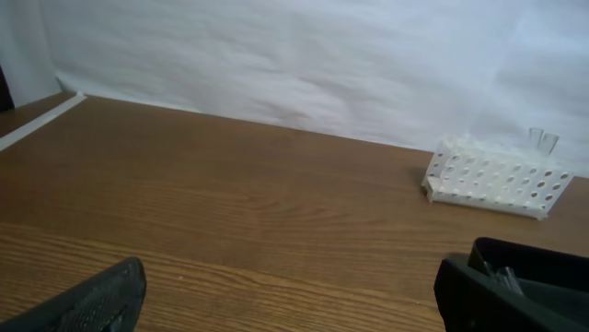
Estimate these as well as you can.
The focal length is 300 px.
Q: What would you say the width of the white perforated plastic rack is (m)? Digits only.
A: 0.095
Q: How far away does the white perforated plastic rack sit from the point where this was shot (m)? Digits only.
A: 0.434
